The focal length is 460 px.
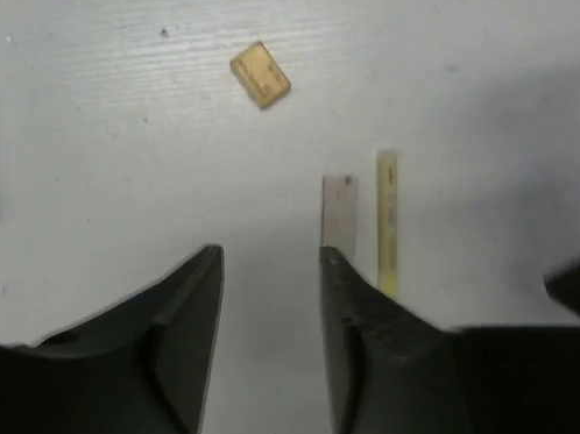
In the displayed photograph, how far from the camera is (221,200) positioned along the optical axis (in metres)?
0.291

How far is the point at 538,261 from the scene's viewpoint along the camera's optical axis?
1.043 ft

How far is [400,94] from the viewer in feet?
0.957

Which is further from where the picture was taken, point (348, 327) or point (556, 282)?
point (556, 282)

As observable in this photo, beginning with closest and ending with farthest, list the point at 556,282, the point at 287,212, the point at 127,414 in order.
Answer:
the point at 127,414
the point at 556,282
the point at 287,212

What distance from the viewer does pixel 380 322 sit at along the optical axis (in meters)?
0.083

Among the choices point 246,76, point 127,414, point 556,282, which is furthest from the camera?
point 246,76

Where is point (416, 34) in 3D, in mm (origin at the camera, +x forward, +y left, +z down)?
(287, -80, -116)

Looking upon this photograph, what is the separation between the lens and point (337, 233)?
0.289 metres

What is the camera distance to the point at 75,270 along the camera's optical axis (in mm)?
288

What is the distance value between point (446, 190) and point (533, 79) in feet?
0.305

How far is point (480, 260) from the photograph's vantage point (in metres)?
0.313

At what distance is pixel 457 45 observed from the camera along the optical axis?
291mm

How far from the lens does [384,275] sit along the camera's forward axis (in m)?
0.303

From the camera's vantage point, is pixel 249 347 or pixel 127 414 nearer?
pixel 127 414

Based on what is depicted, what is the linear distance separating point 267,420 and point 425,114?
23.2cm

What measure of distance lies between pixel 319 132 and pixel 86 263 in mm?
170

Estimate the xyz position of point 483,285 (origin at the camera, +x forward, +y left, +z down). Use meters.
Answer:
(0.317, -0.134, 0.047)

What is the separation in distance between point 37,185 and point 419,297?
257 mm

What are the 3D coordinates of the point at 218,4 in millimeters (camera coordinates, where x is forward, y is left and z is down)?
(273, 43, -129)

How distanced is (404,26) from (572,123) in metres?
0.133

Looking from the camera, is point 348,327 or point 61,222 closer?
point 348,327

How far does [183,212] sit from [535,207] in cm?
23.6
